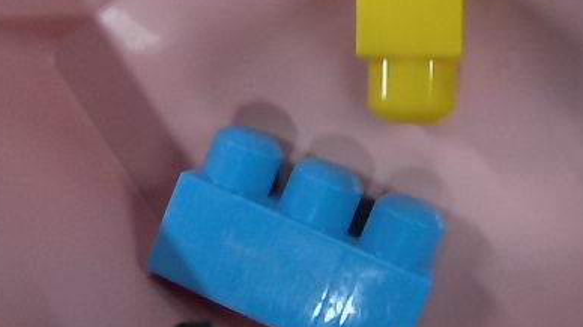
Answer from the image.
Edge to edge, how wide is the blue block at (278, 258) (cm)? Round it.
6

